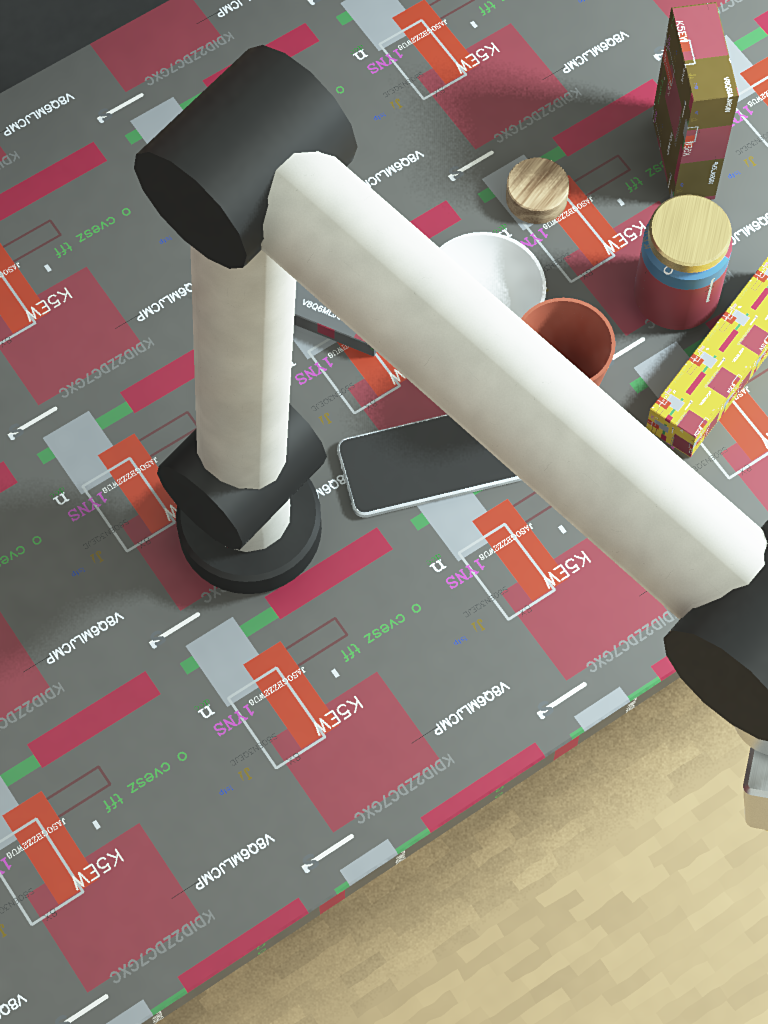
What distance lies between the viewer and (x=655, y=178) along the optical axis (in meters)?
2.190

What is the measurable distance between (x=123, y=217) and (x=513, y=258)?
34.8 centimetres

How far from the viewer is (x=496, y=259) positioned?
2.144 metres

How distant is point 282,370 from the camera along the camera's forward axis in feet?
5.617

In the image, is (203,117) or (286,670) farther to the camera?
(286,670)

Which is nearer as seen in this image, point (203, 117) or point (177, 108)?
point (203, 117)

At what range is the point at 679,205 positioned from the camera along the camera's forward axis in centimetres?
204.7

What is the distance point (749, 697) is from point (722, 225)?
2.444 feet

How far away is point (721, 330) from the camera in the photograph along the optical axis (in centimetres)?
208.4

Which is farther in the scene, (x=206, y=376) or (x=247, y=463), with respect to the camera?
(x=247, y=463)

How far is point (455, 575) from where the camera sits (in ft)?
6.682

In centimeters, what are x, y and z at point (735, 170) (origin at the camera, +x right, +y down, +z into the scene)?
(31.4, -30.6, 219.4)

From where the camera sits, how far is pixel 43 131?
2.211m

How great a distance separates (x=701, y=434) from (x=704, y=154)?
0.811 ft

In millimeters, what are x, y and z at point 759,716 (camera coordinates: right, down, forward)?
(213, 116, 1393)

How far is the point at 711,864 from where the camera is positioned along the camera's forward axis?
101.03 inches

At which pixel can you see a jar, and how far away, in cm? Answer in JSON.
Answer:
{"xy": [683, 262], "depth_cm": 202.5}

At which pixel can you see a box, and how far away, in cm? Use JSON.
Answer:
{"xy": [694, 101], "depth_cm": 202.8}

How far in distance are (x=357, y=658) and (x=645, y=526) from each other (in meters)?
0.649
